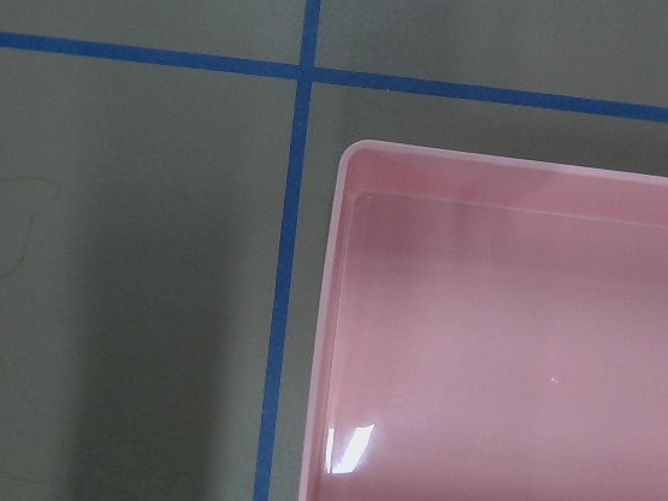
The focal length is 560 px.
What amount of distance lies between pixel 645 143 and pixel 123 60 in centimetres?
35.9

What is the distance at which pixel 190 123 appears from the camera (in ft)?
1.232

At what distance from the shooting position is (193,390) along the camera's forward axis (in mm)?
372

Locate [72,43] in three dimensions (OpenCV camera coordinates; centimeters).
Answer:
(-17.3, -13.7, 37.6)

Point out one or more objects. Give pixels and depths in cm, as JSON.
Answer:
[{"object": "pink tub", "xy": [509, 365], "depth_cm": 37.1}]

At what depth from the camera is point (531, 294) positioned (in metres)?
0.373

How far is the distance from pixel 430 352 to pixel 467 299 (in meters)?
0.044

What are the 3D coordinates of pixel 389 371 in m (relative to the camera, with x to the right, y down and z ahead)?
(0.037, 0.081, 0.370)

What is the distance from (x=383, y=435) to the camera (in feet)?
1.212

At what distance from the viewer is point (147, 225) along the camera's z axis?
0.374 m

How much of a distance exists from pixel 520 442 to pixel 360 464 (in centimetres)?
10.9

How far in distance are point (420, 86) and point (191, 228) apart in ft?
0.595

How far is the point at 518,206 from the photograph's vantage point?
370 millimetres

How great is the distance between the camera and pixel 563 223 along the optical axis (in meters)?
0.373

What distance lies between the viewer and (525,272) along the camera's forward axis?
37.3cm
